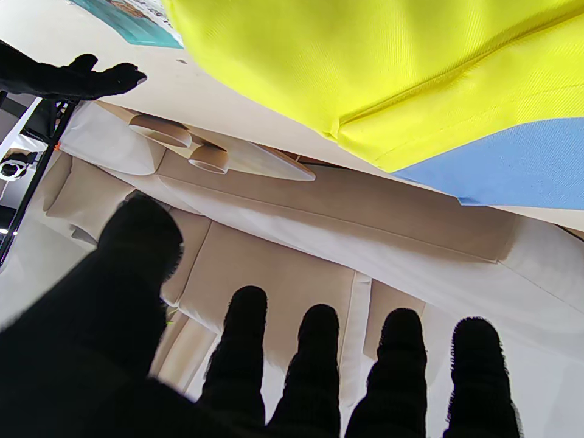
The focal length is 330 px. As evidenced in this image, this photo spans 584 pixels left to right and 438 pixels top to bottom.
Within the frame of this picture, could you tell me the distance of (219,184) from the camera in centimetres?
83.6

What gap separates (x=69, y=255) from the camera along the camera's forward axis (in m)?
0.96

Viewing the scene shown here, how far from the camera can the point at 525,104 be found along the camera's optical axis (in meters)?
0.18

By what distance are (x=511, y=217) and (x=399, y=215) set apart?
0.577 feet

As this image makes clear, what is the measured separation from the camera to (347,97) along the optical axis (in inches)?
9.69

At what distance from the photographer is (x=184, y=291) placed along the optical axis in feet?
2.46

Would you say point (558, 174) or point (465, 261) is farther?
point (465, 261)

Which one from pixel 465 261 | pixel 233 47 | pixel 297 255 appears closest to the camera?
pixel 233 47

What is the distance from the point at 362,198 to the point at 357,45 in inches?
17.54

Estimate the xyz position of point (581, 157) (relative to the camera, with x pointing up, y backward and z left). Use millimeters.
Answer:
(39, -201, -186)

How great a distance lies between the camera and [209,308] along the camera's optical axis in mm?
696

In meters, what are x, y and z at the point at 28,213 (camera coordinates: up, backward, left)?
(0.014, -1.028, 0.778)

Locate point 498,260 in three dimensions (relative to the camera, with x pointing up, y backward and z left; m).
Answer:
(-0.065, -0.502, -0.327)

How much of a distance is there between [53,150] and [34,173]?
91mm

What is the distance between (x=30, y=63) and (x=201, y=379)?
0.55 m

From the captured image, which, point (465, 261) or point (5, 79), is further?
point (465, 261)

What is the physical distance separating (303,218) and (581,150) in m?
0.49

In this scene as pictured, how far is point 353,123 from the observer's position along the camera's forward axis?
0.27m

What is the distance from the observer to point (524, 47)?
0.484 ft

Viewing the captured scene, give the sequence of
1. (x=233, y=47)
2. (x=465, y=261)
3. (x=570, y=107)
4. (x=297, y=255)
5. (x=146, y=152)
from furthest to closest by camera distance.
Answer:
1. (x=146, y=152)
2. (x=297, y=255)
3. (x=465, y=261)
4. (x=233, y=47)
5. (x=570, y=107)

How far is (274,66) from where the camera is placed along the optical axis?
232 mm

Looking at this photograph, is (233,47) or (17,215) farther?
(17,215)

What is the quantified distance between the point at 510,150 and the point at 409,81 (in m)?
0.10
